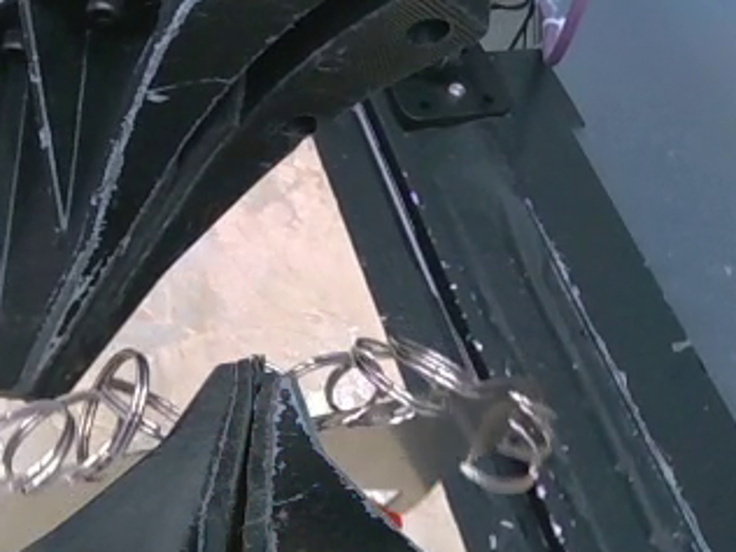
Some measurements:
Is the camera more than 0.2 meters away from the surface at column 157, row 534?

nope

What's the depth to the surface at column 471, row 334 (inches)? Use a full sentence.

From where the picture was taken, the surface at column 471, row 334 is about 17.5 inches away.

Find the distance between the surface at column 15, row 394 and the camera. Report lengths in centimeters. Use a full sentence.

Relative to the camera, the surface at column 15, row 394 sits at a depth of 17.5 centimeters.

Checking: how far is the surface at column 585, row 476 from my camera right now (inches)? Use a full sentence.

Looking through the camera, the surface at column 585, row 476 is about 16.4 inches away.

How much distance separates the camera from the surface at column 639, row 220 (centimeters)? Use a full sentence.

Relative to the camera, the surface at column 639, row 220 sits at a depth of 50.6 centimeters.

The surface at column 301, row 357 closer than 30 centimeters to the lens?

nope

